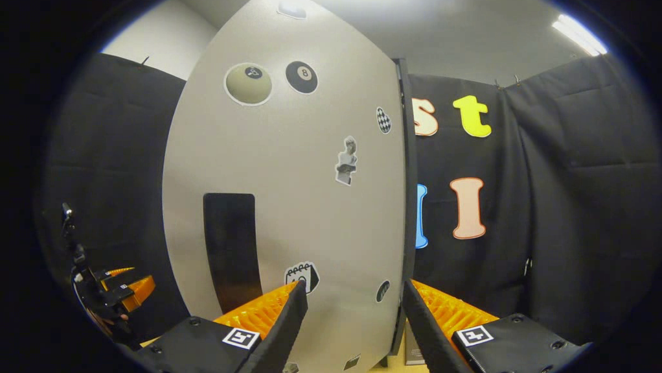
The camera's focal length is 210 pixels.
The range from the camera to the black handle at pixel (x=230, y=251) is 4.5 in.
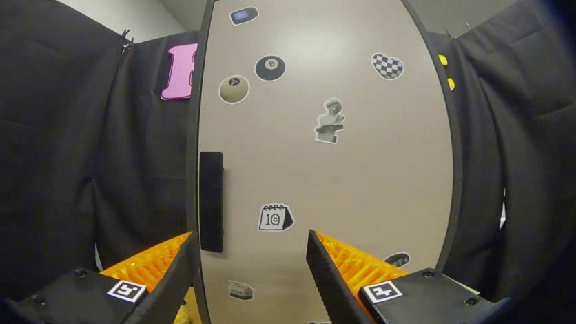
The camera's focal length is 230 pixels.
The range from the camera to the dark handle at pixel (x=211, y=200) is 10.0 in.
